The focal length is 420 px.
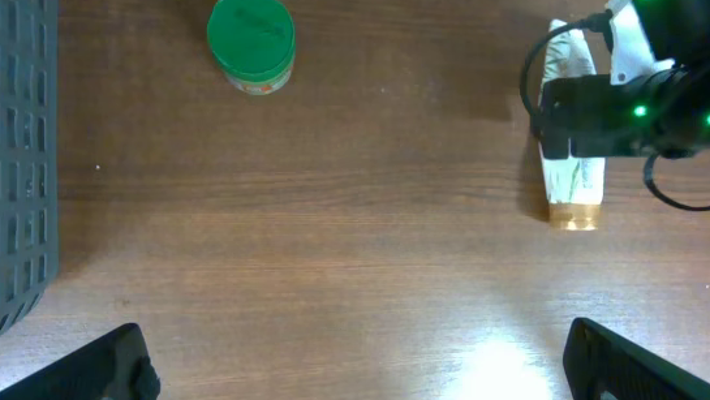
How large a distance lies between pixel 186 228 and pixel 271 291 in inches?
3.96

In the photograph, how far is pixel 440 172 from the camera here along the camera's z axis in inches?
17.23

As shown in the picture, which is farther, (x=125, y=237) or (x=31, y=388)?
(x=125, y=237)

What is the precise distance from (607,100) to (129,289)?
17.40 inches

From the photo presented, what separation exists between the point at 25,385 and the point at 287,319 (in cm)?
36.6

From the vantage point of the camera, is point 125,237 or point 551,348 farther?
point 551,348

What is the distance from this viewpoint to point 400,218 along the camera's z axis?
1.422 feet

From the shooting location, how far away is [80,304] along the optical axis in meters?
0.391

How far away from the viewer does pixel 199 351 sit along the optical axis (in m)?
0.409

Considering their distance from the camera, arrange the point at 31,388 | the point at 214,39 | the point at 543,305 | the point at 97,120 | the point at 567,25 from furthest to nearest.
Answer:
the point at 543,305
the point at 567,25
the point at 97,120
the point at 214,39
the point at 31,388

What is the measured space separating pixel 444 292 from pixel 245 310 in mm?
204

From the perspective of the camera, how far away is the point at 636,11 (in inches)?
9.68

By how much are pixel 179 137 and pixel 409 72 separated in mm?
234

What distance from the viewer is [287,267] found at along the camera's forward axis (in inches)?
16.48

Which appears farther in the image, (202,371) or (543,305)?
(543,305)

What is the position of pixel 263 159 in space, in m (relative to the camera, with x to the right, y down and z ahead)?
(-0.088, -0.039, 0.410)

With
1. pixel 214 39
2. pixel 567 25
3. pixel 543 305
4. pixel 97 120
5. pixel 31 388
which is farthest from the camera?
pixel 543 305

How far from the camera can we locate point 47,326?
1.272 ft

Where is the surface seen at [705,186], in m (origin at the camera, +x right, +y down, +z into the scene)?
(0.413, -0.015, 0.488)

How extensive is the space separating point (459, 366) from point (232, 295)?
9.78 inches

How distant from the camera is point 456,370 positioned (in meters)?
0.450

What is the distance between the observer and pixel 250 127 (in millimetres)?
407

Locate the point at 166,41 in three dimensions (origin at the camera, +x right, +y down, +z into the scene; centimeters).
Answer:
(-17.6, -14.8, 39.2)
